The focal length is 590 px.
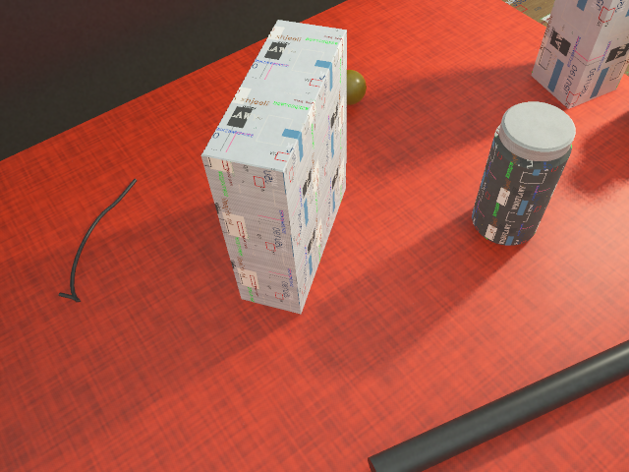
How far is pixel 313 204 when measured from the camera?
1.588ft

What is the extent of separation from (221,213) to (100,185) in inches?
10.16

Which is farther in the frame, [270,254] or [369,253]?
[369,253]

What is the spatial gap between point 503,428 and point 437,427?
5.0 cm

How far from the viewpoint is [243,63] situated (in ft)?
2.464

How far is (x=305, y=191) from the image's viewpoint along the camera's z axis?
0.448 m

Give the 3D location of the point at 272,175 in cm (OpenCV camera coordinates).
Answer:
(-2.7, -4.0, 38.6)

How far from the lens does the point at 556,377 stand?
1.532ft

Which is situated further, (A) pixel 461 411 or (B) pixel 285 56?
(A) pixel 461 411

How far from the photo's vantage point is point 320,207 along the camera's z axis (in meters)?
0.518

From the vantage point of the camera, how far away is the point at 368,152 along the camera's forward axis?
0.650 metres

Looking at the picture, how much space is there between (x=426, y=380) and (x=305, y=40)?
0.294 metres

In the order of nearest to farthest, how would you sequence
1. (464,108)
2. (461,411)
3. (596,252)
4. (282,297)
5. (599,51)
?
(461,411)
(282,297)
(596,252)
(599,51)
(464,108)

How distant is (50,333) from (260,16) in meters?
0.531

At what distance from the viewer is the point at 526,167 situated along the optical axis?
478 mm

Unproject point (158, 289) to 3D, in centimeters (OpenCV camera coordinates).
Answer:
(-14.8, 5.1, 55.7)

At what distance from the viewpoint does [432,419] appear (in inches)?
18.70
